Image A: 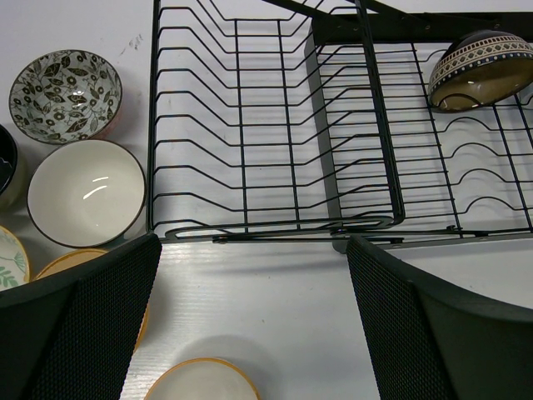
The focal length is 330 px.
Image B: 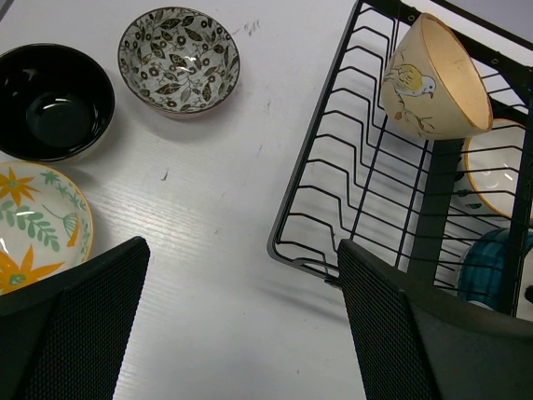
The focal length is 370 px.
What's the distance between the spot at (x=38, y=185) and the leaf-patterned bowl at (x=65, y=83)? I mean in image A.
Somewhere around 14.3 cm.
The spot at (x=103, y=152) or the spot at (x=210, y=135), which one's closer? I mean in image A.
The spot at (x=103, y=152) is the nearer one.
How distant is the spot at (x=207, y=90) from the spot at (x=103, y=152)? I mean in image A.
16.0 cm or so.
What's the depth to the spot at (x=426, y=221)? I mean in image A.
The camera is 39.4 cm from the spot at (x=426, y=221).
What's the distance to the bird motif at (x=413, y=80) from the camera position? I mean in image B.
29.6 cm from the camera.
